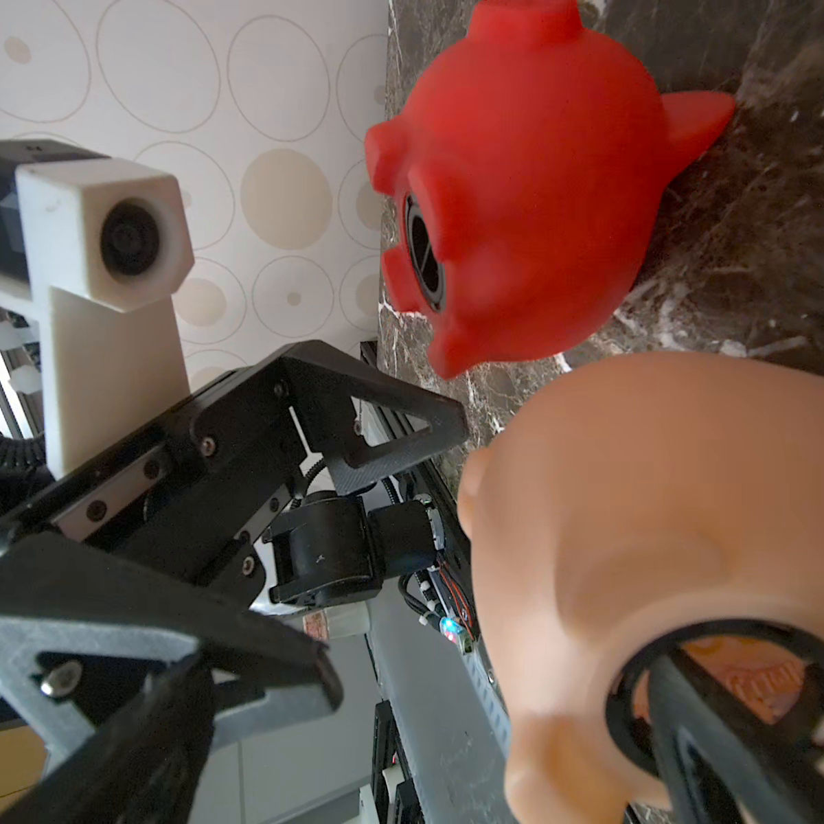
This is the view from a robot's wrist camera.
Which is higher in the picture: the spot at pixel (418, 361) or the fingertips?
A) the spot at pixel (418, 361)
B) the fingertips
A)
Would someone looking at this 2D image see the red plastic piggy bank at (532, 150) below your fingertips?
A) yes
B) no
B)
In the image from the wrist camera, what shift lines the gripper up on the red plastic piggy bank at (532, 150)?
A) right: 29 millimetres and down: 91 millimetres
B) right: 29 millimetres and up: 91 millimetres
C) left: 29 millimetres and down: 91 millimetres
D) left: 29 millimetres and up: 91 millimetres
B)
